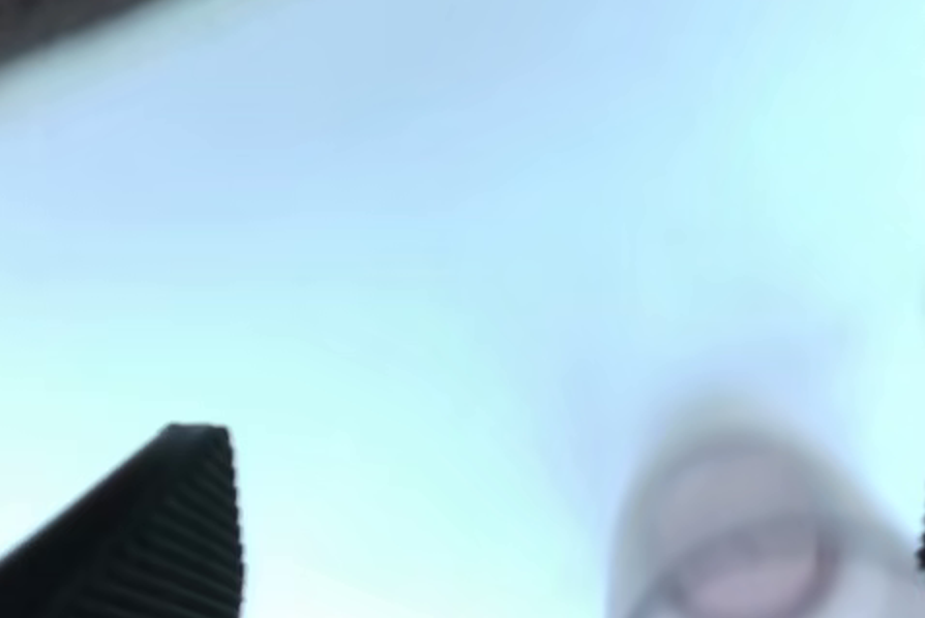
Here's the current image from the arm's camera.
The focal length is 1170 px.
### My fingers need to get to the blurred cup at (x=738, y=568). Left or right, up or down, forward or back, by how much each, in meters? No need to be exact.
0.04 to the right; 0.12 down; 0.12 forward

